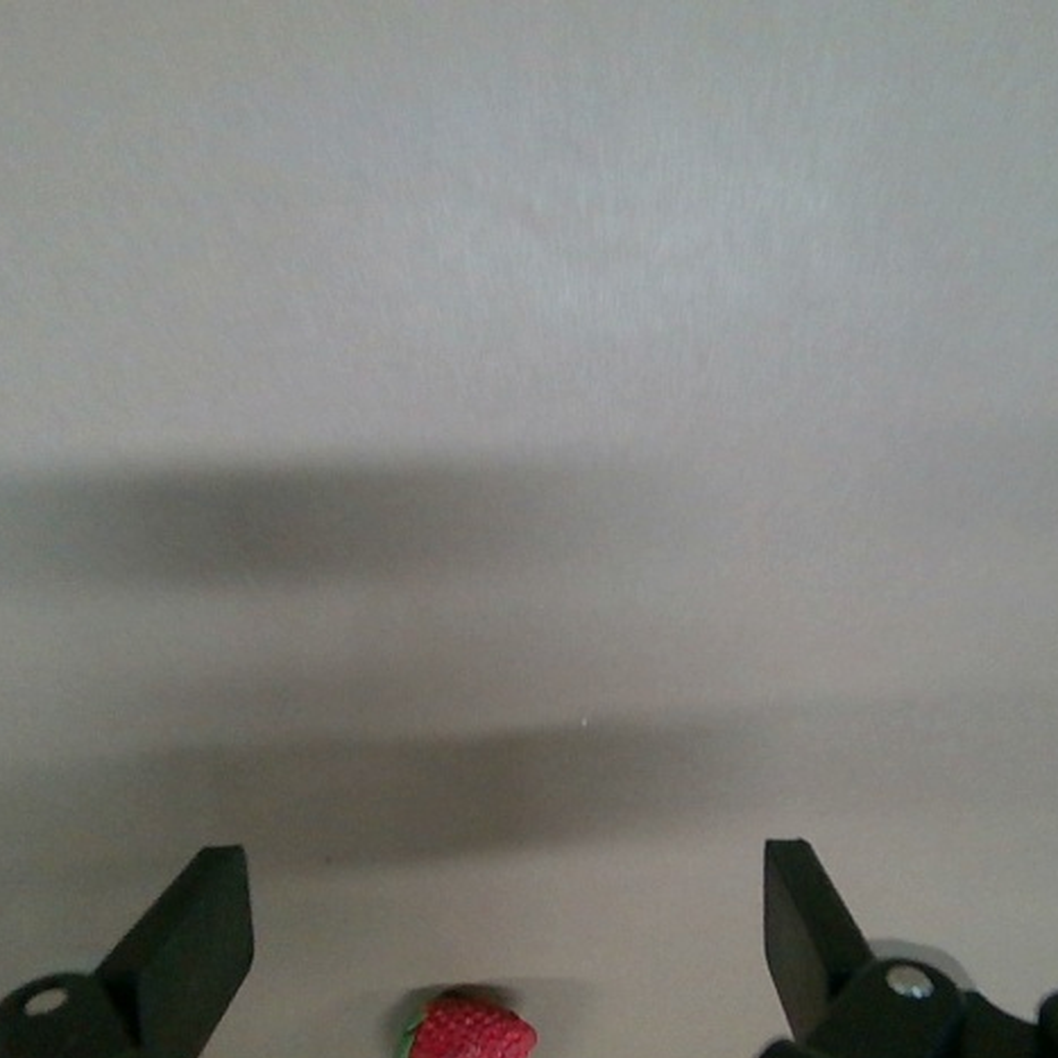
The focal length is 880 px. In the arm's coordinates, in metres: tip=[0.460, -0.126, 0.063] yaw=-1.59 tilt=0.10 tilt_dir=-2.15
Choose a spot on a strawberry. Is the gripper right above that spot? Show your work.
Strawberry: pixel (467, 1041)
Going straight down, the gripper lands at: (500, 728)
Offset right in the picture ≈ -0.010 m
Offset up in the picture ≈ -0.078 m
Picture right, in the arm's axes = (cos(yaw), sin(yaw)) = (cos(-1.59), sin(-1.59)) = (-0.019, -1.000)
Picture up, in the arm's axes = (-sin(yaw), cos(yaw)) = (1.000, -0.019)
Move = offset right · picture right + offset up · picture up = -0.010 · (-0.019, -1.000) + (-0.078) · (1.000, -0.019) = (-0.078, 0.011) m
Goal = tip + move = (0.460, -0.126) + (-0.078, 0.011) = (0.382, -0.115) m
Distance to move = √((-0.078)² + 0.011²) = 0.079 m
Lined up (within 0.02 m)? 0.079 ≥ 0.02, so no
